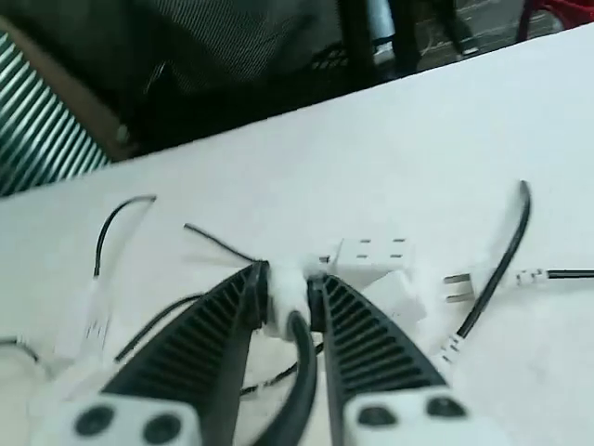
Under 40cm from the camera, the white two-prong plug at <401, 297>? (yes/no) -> yes
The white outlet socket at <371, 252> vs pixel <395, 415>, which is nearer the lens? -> pixel <395, 415>
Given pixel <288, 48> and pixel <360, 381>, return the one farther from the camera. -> pixel <288, 48>
